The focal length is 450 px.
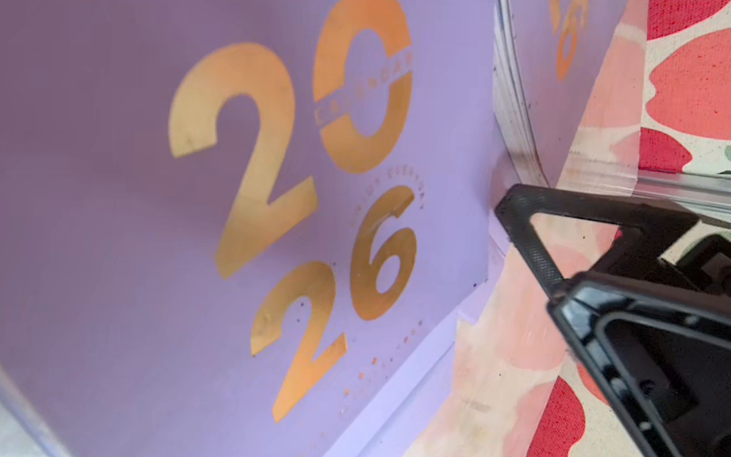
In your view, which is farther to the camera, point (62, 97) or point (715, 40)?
point (715, 40)

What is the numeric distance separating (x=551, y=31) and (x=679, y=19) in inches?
14.22

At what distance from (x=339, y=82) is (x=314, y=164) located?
0.68 inches

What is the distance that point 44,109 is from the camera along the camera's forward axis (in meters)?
0.057

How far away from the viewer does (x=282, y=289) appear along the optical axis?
0.110 meters

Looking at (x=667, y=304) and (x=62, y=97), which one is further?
(x=667, y=304)

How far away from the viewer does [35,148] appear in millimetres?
57

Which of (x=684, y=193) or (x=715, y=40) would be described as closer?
(x=715, y=40)

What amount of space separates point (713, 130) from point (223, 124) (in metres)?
0.681

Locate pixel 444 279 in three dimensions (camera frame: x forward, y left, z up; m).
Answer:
(0.193, -0.030, -0.020)

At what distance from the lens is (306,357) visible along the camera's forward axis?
0.126 meters

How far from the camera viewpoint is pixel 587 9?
239mm

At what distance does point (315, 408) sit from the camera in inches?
5.36

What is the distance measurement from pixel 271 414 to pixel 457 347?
162 mm

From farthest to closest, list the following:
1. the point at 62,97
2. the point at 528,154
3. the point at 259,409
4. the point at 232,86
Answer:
the point at 528,154 → the point at 259,409 → the point at 232,86 → the point at 62,97

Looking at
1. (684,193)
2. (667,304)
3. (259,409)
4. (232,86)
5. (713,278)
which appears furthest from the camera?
(684,193)

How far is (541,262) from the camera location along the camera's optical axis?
21.4cm

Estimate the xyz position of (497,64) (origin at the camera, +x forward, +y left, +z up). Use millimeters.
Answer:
(175, -42, 51)

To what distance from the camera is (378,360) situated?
16.0 cm

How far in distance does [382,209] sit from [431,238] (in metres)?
0.039

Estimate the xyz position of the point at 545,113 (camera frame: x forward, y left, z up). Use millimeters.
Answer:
(227, -76, 46)

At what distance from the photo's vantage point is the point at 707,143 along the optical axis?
25.33 inches

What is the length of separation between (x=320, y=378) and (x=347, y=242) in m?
0.040
